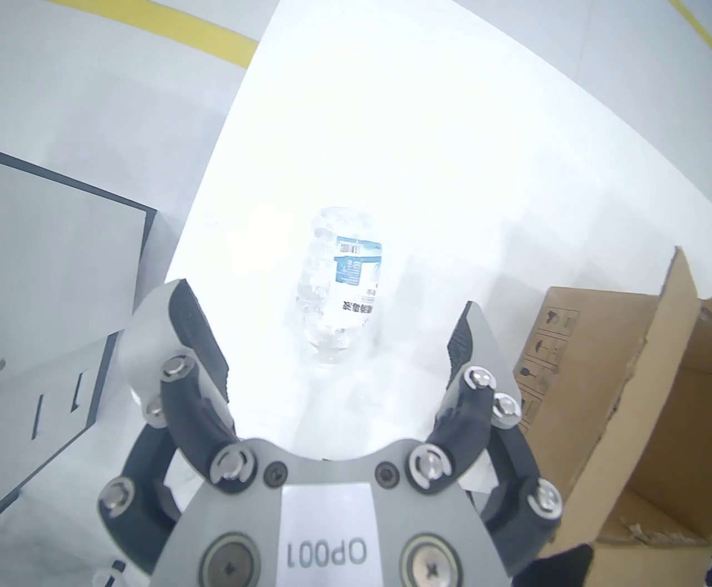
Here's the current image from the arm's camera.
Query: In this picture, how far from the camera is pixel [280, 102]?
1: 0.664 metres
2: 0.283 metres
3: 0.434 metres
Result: 2: 0.283 metres
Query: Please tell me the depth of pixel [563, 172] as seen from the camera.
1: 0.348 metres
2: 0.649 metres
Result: 1: 0.348 metres
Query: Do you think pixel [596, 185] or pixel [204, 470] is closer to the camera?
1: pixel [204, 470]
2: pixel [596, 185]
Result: 1: pixel [204, 470]
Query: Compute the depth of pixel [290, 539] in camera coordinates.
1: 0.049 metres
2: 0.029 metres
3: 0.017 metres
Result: 1: 0.049 metres
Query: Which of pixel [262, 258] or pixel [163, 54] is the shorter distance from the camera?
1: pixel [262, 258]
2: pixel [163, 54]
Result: 1: pixel [262, 258]
